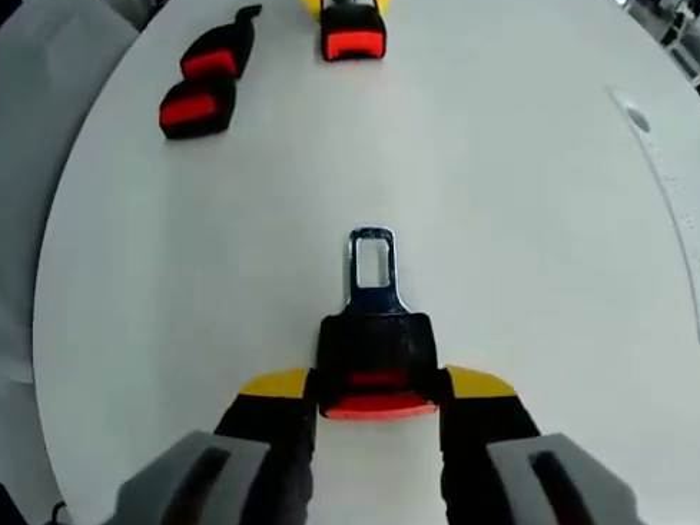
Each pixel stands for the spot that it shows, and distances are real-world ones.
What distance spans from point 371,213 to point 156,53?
0.31m

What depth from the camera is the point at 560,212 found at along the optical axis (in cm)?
16.1

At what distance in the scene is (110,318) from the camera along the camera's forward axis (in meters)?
0.14

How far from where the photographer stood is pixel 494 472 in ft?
0.17

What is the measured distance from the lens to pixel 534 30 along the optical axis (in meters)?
0.23

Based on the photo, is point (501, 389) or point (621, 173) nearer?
point (501, 389)

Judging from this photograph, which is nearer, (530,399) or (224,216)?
(530,399)

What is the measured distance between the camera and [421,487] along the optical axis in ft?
0.39

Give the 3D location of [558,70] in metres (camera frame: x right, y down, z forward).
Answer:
(0.214, -0.192, 0.207)

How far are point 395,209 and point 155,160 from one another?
173 mm

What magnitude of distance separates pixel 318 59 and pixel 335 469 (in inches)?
10.89

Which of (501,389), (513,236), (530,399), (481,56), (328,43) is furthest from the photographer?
(481,56)

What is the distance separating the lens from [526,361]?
13.6 cm

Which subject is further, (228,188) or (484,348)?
(228,188)

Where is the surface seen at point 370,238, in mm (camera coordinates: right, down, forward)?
(10, -12, 155)

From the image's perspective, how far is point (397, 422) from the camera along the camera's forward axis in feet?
0.43

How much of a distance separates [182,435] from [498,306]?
18.5 cm

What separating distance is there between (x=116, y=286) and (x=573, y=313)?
28.0 centimetres

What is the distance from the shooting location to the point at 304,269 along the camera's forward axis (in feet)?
0.50

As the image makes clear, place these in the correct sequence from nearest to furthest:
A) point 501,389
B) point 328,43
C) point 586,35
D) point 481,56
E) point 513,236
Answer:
point 501,389
point 513,236
point 328,43
point 481,56
point 586,35

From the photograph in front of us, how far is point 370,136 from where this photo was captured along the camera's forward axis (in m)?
0.18

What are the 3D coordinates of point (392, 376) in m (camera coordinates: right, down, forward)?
(0.017, 0.046, 0.114)

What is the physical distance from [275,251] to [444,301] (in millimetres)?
91
